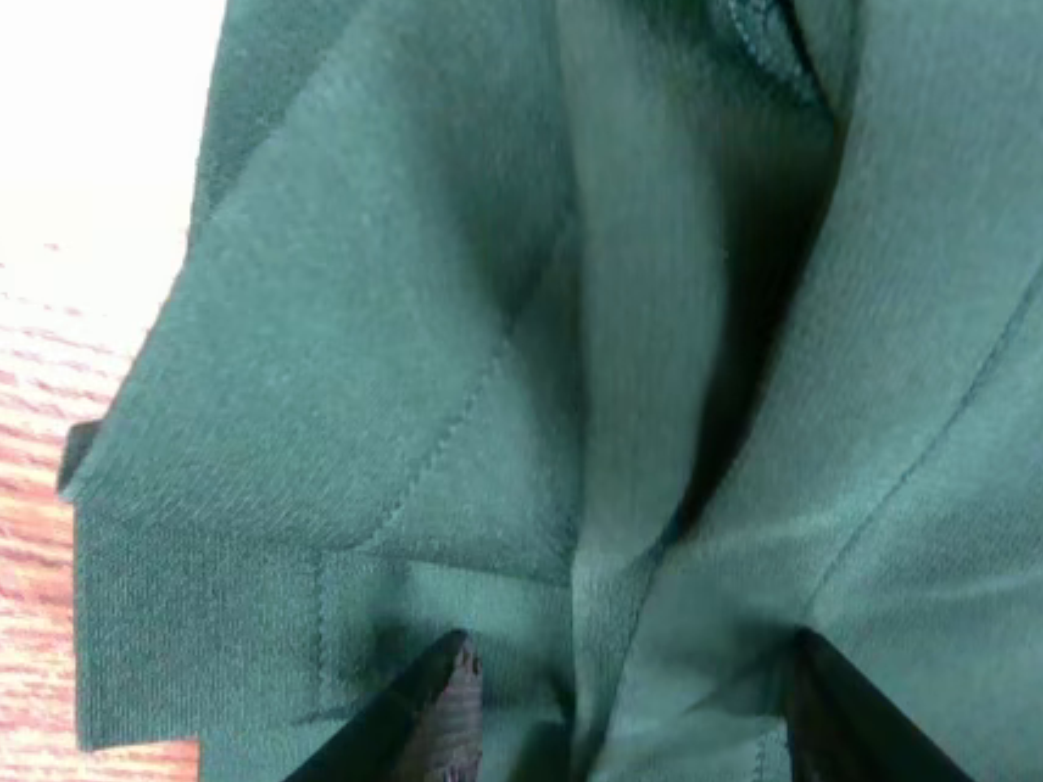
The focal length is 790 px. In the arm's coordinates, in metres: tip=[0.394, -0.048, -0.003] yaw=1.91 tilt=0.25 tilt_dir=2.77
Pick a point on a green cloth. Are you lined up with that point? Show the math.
Green cloth: pixel (824, 386)
Spot straight below the gripper: (628, 662)
Gap right in the picture ~ 0.023 m
Gap up in the picture ~ 0.034 m
Picture right, in the arm's axes = (cos(yaw), sin(yaw)) = (cos(1.91), sin(1.91)) = (-0.333, 0.943)
Picture up, in the arm's axes = (-sin(yaw), cos(yaw)) = (-0.943, -0.333)
Move = gap right * picture right + gap up * picture up = 0.023 * (-0.333, 0.943) + 0.034 * (-0.943, -0.333) = (-0.040, 0.010) m
Goal = tip + move = (0.394, -0.048) + (-0.040, 0.010) = (0.354, -0.038) m
Distance to move = sqrt((-0.040)**2 + 0.010**2) = 0.041 m
Lined up (within 0.02 m)? 0.041 >= 0.02, so no
